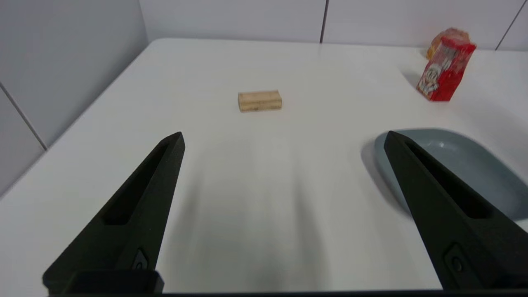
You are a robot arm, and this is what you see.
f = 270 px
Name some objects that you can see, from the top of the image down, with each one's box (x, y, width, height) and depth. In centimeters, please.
orange snack package: [426, 28, 44, 32]; 48.8 cm
red snack box: [416, 36, 60, 65]; 39.3 cm
wooden block: [238, 90, 44, 22]; 38.0 cm
gray plastic bowl: [374, 129, 154, 91]; 29.7 cm

